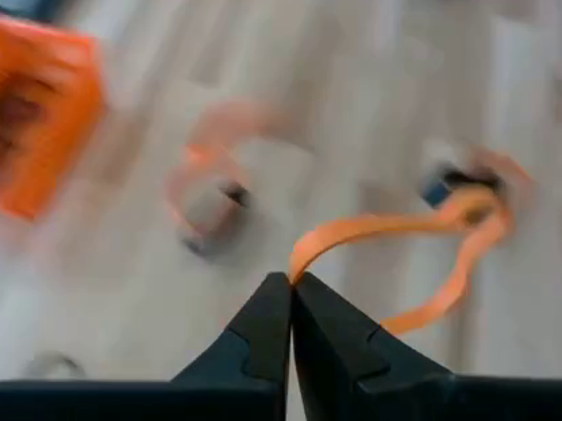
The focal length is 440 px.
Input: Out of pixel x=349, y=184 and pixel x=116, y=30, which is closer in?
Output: Pixel x=349, y=184
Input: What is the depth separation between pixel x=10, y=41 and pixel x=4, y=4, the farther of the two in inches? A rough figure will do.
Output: 54 inches
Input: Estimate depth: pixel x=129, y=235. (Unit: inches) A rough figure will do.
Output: 12 inches
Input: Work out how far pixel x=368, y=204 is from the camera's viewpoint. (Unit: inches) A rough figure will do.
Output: 12 inches
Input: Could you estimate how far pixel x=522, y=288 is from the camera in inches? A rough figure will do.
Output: 11 inches
